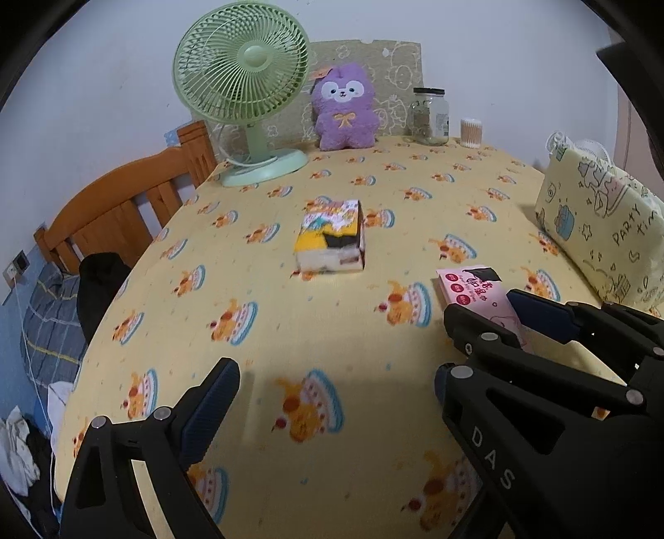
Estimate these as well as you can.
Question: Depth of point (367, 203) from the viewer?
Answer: 274 millimetres or so.

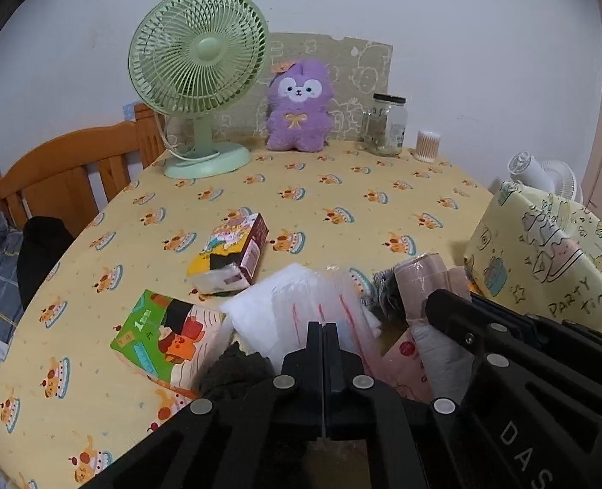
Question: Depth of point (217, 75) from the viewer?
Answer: 313 millimetres or so.

